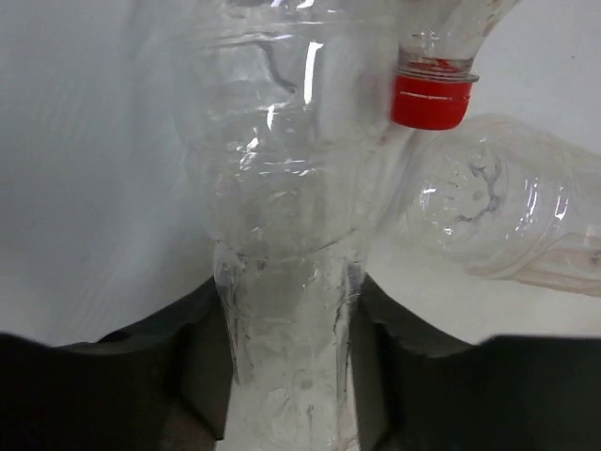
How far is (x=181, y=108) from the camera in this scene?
0.13 meters

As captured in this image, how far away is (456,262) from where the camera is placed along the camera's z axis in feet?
0.67

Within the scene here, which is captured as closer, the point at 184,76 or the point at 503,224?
the point at 184,76

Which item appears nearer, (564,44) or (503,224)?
(564,44)

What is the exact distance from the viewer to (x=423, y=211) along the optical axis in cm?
18.3

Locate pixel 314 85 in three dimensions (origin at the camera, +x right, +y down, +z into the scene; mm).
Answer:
(2, -53, 142)

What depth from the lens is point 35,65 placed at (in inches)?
4.46

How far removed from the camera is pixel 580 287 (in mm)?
251

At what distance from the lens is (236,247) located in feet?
0.50

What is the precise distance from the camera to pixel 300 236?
0.512 ft

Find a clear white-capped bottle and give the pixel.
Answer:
(282,188)

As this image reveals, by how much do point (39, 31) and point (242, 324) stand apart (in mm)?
115

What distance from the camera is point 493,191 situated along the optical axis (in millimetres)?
191

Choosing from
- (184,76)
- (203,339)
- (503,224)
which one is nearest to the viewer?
(203,339)

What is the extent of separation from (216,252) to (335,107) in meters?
0.08

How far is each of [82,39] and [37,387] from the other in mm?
113

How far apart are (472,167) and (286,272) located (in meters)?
0.11

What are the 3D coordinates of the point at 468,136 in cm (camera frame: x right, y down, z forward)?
(7.5, -4.1, 17.3)
